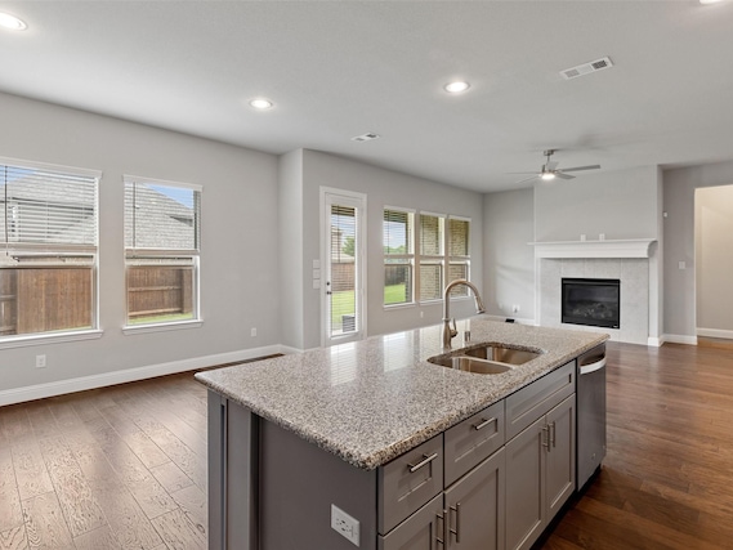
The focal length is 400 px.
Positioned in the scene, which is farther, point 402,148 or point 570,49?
point 402,148

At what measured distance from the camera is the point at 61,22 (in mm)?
2477

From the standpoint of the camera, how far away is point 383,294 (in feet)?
21.5

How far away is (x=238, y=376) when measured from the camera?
1.64 meters

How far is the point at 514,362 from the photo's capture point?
2329mm

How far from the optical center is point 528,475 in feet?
5.70

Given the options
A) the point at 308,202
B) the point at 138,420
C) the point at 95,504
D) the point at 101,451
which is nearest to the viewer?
the point at 95,504

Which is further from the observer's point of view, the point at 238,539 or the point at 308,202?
the point at 308,202

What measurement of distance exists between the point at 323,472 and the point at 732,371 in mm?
5833

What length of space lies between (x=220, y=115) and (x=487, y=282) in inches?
262

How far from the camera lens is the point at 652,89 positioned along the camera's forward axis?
11.9 ft

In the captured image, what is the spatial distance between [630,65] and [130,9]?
3.57 m

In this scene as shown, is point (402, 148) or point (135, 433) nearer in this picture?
point (135, 433)

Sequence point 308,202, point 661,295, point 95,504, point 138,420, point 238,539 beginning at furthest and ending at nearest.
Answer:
1. point 661,295
2. point 308,202
3. point 138,420
4. point 95,504
5. point 238,539

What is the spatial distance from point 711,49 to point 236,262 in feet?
16.2

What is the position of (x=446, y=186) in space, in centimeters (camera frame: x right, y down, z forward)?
(156, -175, 794)

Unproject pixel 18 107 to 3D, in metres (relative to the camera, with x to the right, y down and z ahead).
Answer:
(-3.23, -1.55, 3.56)

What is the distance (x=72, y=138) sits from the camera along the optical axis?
3.85 metres

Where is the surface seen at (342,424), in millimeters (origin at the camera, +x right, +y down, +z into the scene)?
(-73, 438, 1166)

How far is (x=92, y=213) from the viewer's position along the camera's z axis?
158 inches

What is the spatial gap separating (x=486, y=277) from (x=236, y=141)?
611 centimetres

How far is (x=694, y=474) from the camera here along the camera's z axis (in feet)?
8.42

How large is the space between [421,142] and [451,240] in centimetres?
337
